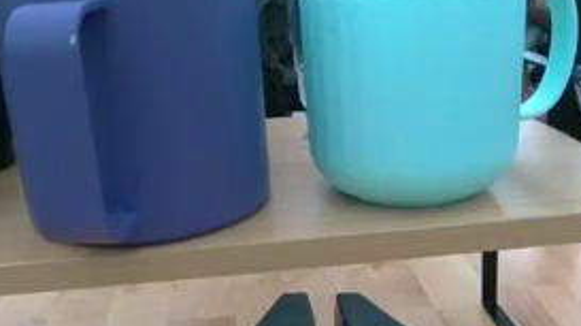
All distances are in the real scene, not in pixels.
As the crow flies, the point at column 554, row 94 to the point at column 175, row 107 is 16.6 centimetres.
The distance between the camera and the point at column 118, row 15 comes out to 22.2 centimetres.
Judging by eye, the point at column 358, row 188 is 26.3 centimetres from the camera.
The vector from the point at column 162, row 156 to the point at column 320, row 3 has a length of 7.8 centimetres.
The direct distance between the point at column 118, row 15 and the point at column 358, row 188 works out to 10.7 centimetres.
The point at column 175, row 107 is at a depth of 23.7 centimetres.
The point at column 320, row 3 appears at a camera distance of 25.0 centimetres.
